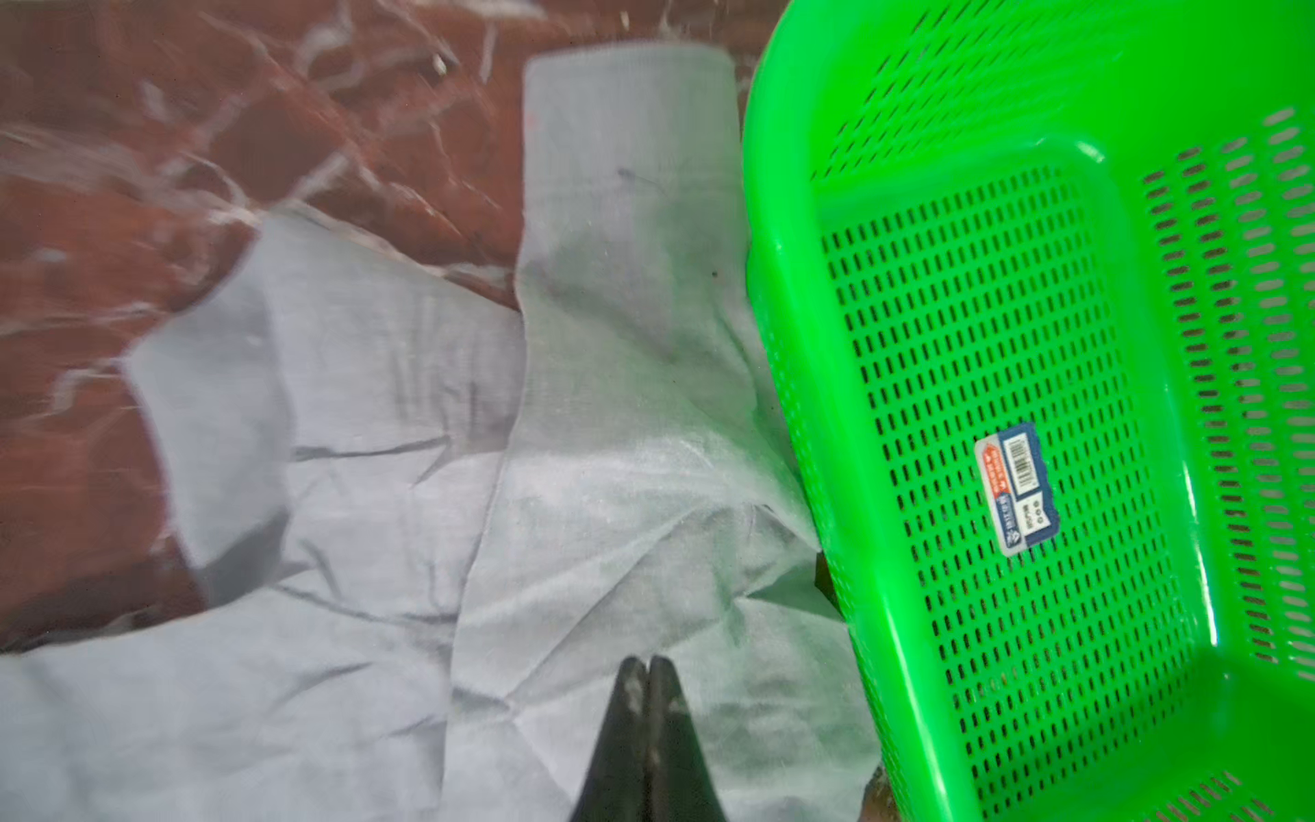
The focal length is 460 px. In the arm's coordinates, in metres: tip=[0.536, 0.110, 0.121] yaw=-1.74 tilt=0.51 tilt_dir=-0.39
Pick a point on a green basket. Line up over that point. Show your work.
Green basket: pixel (1029, 178)
Going straight down, the gripper lands at: (608, 563)
Error right in the image ≈ 0.206 m
Error up in the image ≈ 0.163 m
Image right, in the arm's axes = (cos(yaw), sin(yaw)) = (cos(-1.74), sin(-1.74)) = (-0.168, -0.986)
Image up, in the arm's axes = (-sin(yaw), cos(yaw)) = (0.986, -0.168)
Move = error right × image right + error up × image up = 0.206 × (-0.168, -0.986) + 0.163 × (0.986, -0.168) = (0.126, -0.230) m
New position = tip + move = (0.536, 0.110) + (0.126, -0.230) = (0.662, -0.120) m
Length of the move = √(0.126² + (-0.230)²) = 0.262 m
Lined up to begin with (within 0.02 m)? 0.262 ≥ 0.02, so no
